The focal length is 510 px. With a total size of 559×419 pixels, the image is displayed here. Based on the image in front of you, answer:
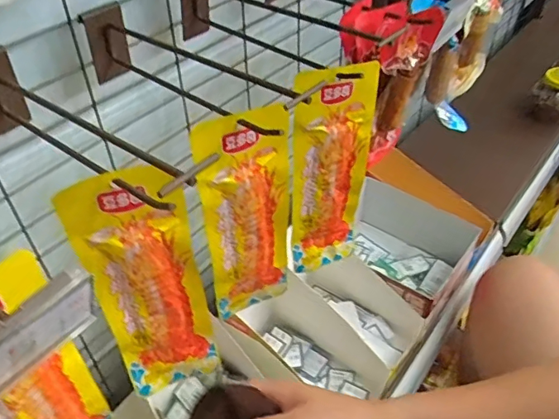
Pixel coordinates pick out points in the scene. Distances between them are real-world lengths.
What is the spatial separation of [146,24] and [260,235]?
22.0 centimetres

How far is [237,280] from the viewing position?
46.4 centimetres

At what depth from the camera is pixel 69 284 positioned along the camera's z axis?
209 mm

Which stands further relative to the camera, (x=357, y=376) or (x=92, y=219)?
(x=357, y=376)

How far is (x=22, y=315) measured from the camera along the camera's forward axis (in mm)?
196

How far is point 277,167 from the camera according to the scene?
400 mm

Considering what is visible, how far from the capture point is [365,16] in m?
0.482

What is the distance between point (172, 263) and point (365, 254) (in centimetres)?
49.2

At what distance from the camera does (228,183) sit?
1.253 feet

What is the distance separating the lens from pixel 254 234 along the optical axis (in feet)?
1.421

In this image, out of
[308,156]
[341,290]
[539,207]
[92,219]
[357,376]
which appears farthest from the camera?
[539,207]

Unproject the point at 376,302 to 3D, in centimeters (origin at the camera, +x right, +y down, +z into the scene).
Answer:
(13.6, 13.0, 71.4)

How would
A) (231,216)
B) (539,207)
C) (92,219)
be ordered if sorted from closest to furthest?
(92,219), (231,216), (539,207)

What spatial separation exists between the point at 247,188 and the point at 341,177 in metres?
0.122

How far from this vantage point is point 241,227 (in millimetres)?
422

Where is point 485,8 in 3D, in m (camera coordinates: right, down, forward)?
(0.239, -0.233, 0.588)

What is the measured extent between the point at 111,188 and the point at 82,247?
0.051m

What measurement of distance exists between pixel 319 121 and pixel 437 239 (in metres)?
0.442

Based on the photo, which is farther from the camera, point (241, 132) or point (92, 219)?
point (241, 132)

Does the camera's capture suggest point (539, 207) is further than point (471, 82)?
Yes

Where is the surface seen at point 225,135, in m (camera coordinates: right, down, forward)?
(-0.038, -0.052, 0.360)

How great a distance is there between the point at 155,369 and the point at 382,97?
0.332m

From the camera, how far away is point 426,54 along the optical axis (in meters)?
0.499
